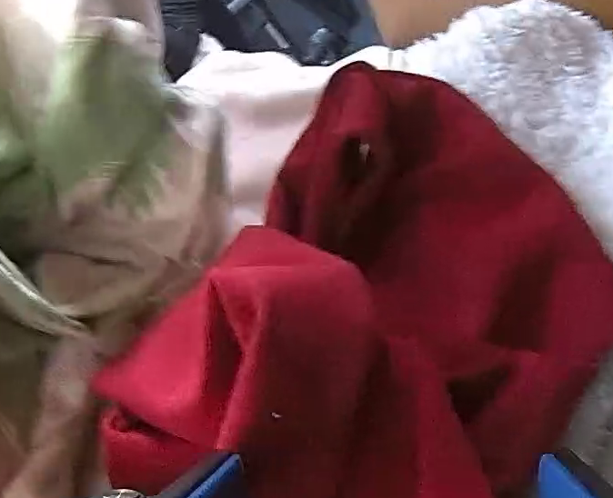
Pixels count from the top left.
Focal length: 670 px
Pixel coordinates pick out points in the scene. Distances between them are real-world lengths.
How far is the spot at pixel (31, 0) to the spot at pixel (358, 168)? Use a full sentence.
The real-world distance between the spot at pixel (31, 0) and the spot at pixel (358, 168) is approximately 149 millimeters.
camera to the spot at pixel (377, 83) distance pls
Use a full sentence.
The distance between the camera and the spot at pixel (377, 83) comes out to 264 millimeters.
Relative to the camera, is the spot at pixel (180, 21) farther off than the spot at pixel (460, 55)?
Yes
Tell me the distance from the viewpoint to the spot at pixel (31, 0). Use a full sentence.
In camera coordinates, the spot at pixel (31, 0) has a depth of 248 millimeters.
